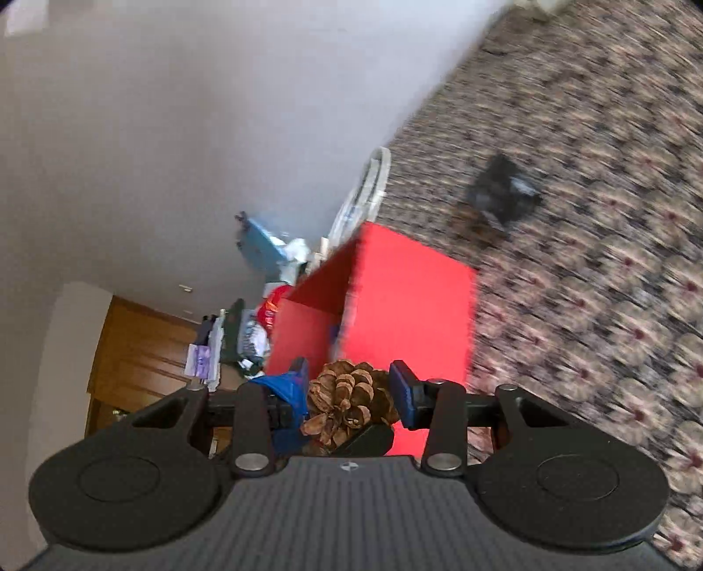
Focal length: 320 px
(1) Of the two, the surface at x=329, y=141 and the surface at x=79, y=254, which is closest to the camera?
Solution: surface at x=329, y=141
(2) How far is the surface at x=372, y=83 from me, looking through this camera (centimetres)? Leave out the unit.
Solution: 55.5
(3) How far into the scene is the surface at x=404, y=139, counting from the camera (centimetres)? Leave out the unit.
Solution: 59.2
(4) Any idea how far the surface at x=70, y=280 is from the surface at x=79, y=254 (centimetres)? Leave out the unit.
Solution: 84.3
